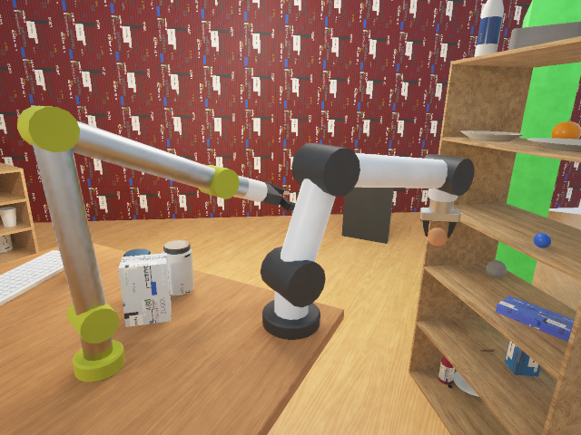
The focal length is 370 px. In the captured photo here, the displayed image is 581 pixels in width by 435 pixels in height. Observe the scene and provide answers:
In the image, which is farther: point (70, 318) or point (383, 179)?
point (383, 179)

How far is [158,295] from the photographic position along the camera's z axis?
0.84 meters

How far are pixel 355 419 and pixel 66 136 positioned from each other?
4.339ft

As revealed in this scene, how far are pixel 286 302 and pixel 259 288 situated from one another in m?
0.23

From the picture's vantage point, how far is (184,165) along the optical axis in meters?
0.72

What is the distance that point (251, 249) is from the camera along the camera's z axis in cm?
293.8

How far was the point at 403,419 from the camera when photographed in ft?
4.48

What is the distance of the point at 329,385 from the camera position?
1522mm

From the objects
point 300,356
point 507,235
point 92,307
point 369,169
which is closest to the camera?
point 92,307

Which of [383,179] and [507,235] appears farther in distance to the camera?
[507,235]

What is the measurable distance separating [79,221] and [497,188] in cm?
139.4

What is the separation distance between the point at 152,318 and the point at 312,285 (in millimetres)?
382

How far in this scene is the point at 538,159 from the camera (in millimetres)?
1643

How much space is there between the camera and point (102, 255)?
48.51 inches

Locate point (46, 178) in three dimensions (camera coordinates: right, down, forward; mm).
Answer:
(-376, -61, 565)

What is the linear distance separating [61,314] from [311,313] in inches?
23.71

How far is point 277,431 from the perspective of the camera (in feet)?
4.27

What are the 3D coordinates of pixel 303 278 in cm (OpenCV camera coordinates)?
(2.8, 13.0, 77.7)

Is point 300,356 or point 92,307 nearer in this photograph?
point 92,307

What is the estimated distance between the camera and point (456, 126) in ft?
4.27

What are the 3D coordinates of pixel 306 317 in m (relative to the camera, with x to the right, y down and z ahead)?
(0.036, 0.227, 0.829)

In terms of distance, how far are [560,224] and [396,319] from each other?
1033mm

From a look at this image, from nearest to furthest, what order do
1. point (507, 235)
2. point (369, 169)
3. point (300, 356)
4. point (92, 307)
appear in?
point (92, 307), point (300, 356), point (369, 169), point (507, 235)
